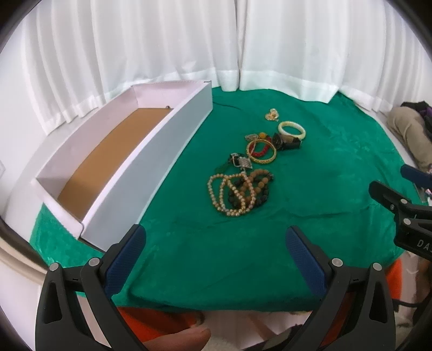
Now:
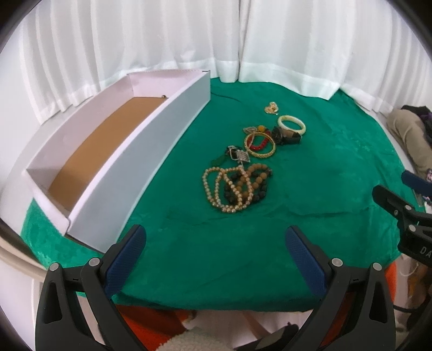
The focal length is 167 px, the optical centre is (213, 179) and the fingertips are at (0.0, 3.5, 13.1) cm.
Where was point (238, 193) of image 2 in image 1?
[241, 198]
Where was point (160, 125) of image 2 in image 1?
[165, 136]
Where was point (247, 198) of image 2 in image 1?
[250, 202]
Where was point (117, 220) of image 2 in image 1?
[127, 226]
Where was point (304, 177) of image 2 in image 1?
[304, 180]
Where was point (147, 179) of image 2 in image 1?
[155, 188]
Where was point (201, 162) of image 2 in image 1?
[205, 169]
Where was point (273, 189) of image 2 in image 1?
[275, 193]
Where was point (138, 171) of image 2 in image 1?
[146, 180]
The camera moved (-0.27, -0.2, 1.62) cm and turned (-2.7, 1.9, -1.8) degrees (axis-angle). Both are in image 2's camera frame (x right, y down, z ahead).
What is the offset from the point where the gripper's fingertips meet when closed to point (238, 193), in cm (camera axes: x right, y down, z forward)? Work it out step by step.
Same point in image 1: (241, 198)
Lens distortion: small
Corrected for the turn = (241, 198) rotated by (2.7, -1.9, 1.8) degrees = (235, 191)
Disparity in x = 235 − 238 = -3 px, too small to triangulate
Estimated depth ≈ 24.0 cm
Right of the camera ≈ 3.6 cm
Down from the camera ≈ 2.2 cm
Offset = (right, down, depth) − fingertips = (3.6, 2.2, 24.0) − (0.0, 3.5, 13.1) = (3.6, -1.3, 10.9) cm
If I closed now, would that point be between the fingertips? no
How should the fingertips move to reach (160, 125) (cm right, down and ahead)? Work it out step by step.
Same point in image 1: (165, 136)
Lens distortion: small
Corrected for the turn = (165, 136) rotated by (2.7, -1.9, 1.8) degrees = (160, 125)
Disparity in x = 160 − 160 = 0 px, too small to triangulate
Estimated depth ≈ 24.5 cm
Right of the camera ≈ -8.5 cm
Down from the camera ≈ -8.4 cm
Offset = (right, down, depth) − fingertips = (-8.5, -8.4, 24.5) − (0.0, 3.5, 13.1) = (-8.5, -11.9, 11.4) cm
If I closed now, would that point be between the fingertips? no
